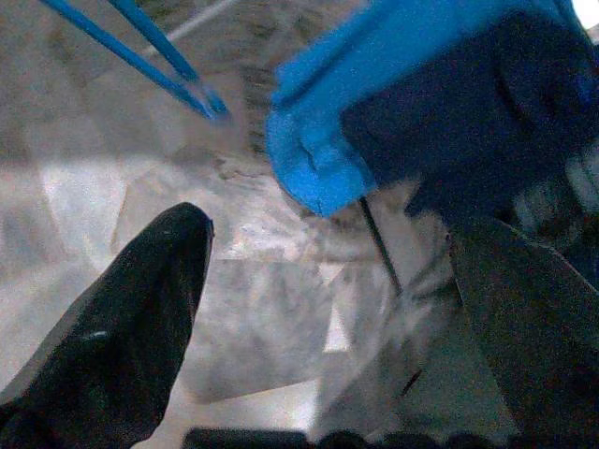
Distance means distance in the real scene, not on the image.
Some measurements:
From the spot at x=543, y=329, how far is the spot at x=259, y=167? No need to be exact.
105 cm
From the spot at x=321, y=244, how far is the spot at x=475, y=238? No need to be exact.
105 cm
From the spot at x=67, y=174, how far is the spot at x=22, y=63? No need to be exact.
28 cm
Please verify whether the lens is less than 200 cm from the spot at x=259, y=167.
Yes
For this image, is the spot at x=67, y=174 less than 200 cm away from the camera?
Yes
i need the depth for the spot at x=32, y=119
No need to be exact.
79 cm
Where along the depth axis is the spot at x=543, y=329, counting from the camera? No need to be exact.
7 cm
